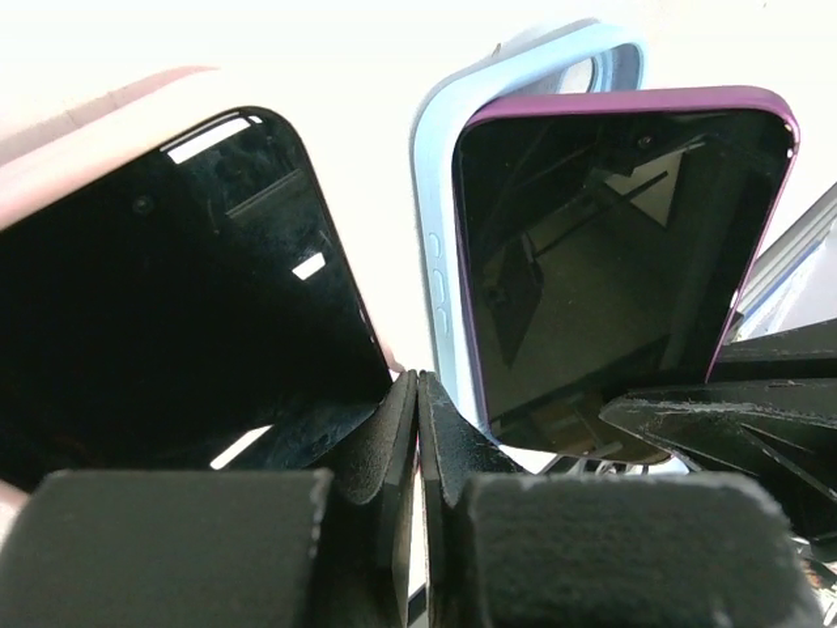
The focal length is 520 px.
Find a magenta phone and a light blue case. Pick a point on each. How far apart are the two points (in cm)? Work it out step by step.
Magenta phone: pixel (615, 209), depth ≈ 12.3 cm
Light blue case: pixel (515, 68), depth ≈ 11.8 cm
Gap across the image ≈ 4.0 cm
Depth gap = 12.3 − 11.8 = 0.5 cm
Straight-line distance = √(gap across the image² + depth gap²) = √(4.0² + 0.5²) = 4.0 cm
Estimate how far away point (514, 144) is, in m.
0.114
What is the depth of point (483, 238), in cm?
13.3
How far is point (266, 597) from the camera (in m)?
0.030
